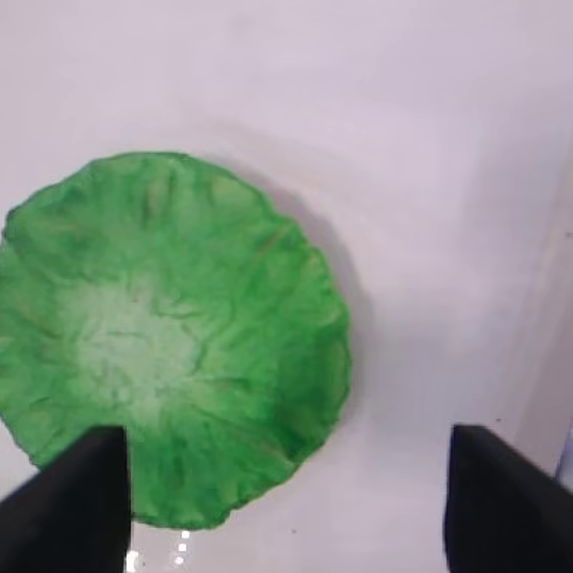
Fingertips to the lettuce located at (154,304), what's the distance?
My estimate: 11.3cm.
